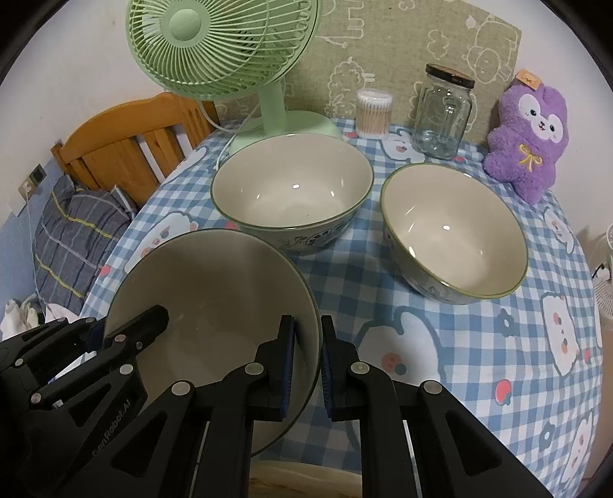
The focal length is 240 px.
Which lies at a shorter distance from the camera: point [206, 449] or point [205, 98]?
point [206, 449]
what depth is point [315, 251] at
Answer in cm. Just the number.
21.3
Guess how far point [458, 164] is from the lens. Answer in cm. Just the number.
28.3
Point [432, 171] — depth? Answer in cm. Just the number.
16.9
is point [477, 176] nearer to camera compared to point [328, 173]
no
